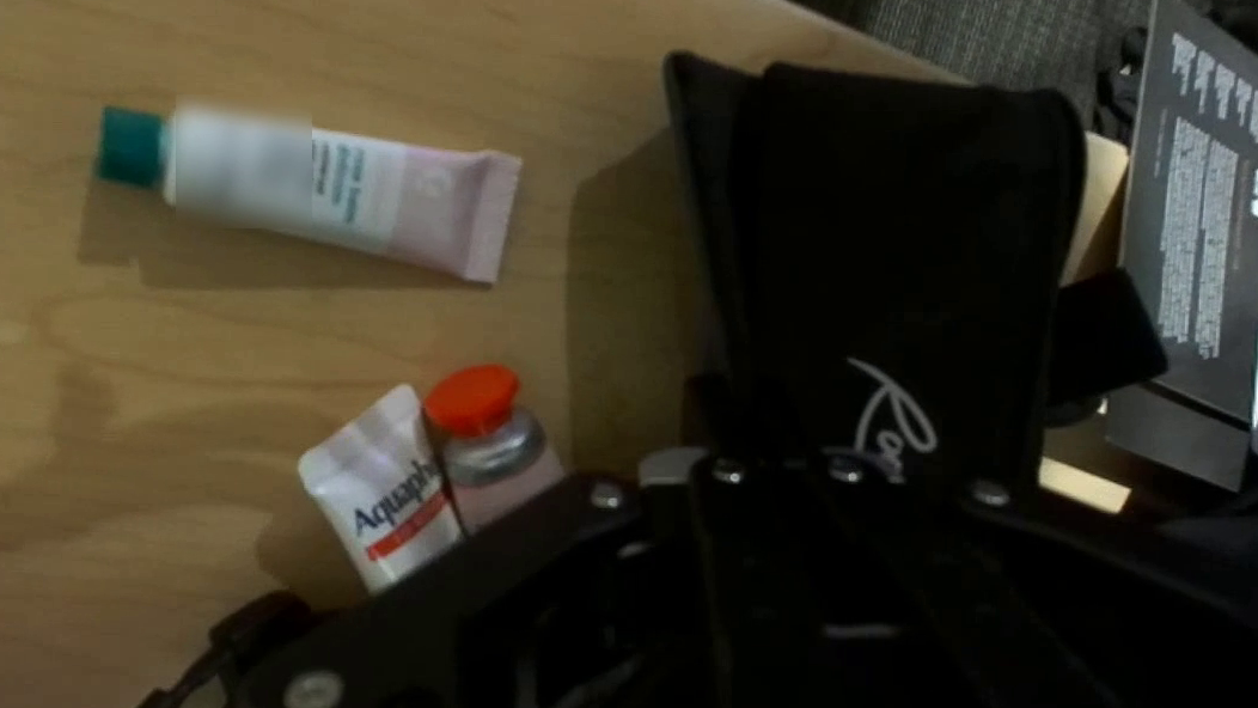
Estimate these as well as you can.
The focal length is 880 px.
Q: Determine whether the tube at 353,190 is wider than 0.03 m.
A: No.
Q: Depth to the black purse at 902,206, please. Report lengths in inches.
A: Depth: 6.5 in.
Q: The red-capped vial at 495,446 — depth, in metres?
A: Roughly 0.162 m from the viewpoint.
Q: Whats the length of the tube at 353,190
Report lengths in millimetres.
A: Approximately 67 mm.
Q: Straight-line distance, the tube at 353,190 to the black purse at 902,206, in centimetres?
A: Straight line: 10.0 cm.
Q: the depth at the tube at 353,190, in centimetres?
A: About 14.6 cm.
